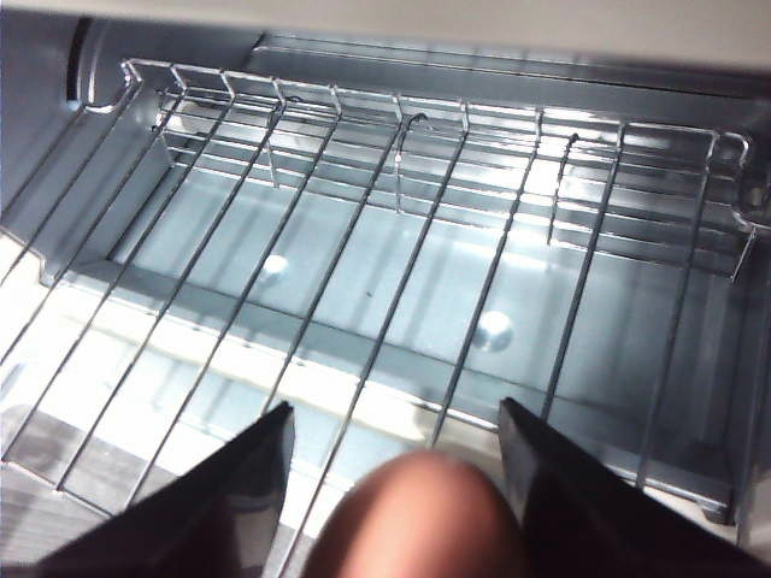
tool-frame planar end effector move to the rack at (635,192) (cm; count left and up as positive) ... (-9.8, 2.7)
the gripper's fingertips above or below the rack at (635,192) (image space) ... below
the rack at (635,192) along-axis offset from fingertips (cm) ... 11.9
